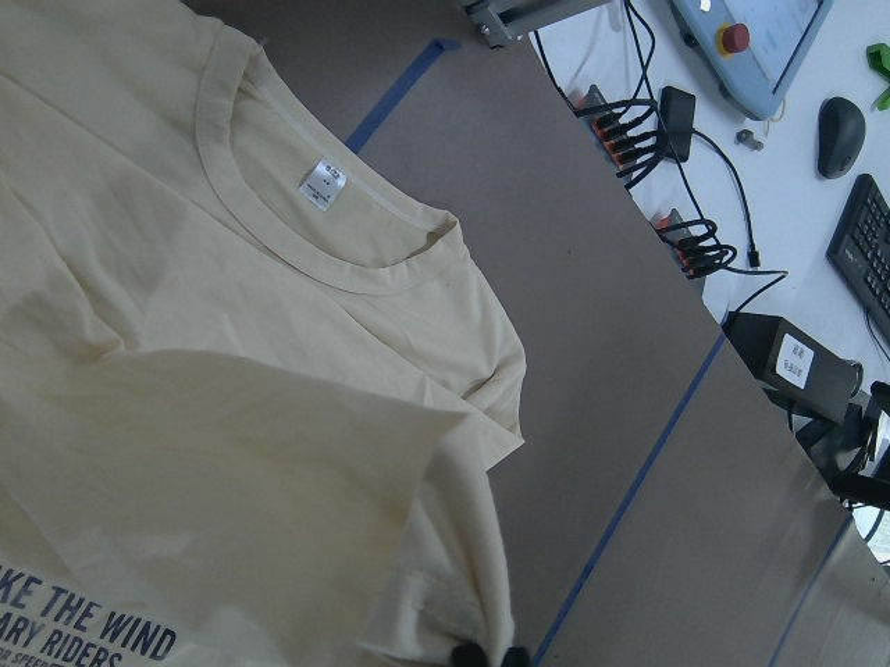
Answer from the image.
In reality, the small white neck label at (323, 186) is 0.020 metres wide.
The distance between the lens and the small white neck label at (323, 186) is 0.389 metres.
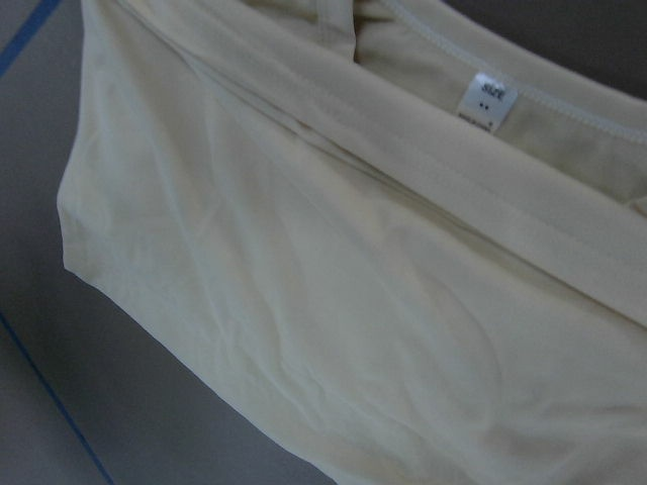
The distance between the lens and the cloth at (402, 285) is 0.243 metres.
